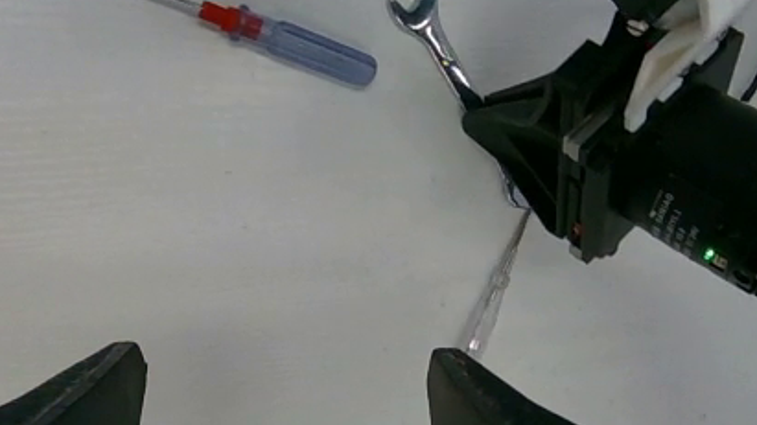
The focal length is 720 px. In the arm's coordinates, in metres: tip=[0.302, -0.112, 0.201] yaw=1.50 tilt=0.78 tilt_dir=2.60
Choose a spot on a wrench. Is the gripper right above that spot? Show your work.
Wrench: at (420, 19)
Spot straight below the gripper: (130, 238)
Offset right in the image ≈ 0.139 m
Offset up in the image ≈ 0.098 m
Image right, in the arm's axes = (cos(yaw), sin(yaw)) = (cos(1.50), sin(1.50)) = (0.071, 0.997)
Image up, in the arm's axes = (-sin(yaw), cos(yaw)) = (-0.997, 0.071)
Move = offset right · image right + offset up · image up = 0.139 · (0.071, 0.997) + 0.098 · (-0.997, 0.071) = (-0.088, 0.146) m
Target = tip + move = (0.302, -0.112) + (-0.088, 0.146) = (0.214, 0.034) m
Length of the move = √((-0.088)² + 0.146²) = 0.170 m
Lined up (within 0.02 m)? 0.170 ≥ 0.02, so no
